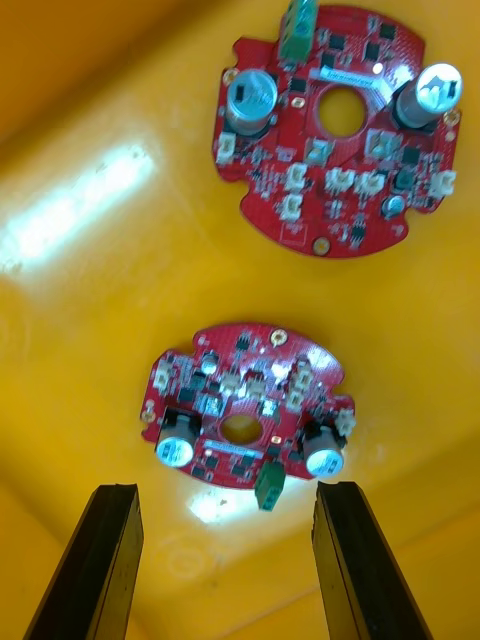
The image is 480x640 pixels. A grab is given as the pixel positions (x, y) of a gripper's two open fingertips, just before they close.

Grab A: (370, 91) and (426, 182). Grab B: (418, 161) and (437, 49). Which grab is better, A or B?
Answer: B

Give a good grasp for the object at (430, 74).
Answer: [[387, 59], [449, 146]]

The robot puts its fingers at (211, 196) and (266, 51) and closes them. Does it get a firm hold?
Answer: Yes

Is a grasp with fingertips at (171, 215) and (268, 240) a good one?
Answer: No

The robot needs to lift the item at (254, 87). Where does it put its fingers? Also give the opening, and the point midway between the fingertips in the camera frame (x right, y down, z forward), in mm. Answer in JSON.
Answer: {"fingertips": [[192, 112], [295, 141]], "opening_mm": 38, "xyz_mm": [5, -65, 138]}

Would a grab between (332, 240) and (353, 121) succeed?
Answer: Yes

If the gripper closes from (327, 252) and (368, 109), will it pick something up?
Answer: Yes

